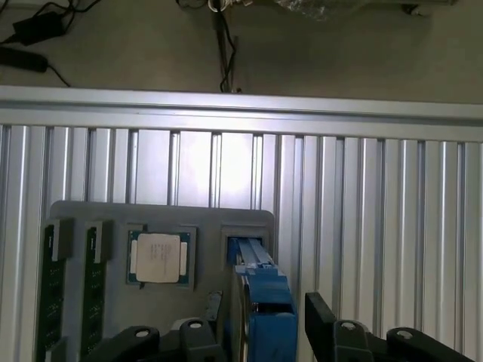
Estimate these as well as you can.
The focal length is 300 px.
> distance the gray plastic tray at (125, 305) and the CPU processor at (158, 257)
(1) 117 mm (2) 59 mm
(2) 59 mm
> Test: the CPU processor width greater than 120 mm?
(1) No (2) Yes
(1) No
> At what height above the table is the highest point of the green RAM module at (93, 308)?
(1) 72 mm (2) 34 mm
(2) 34 mm
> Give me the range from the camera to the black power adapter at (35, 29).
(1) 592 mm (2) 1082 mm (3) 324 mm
(2) 1082 mm
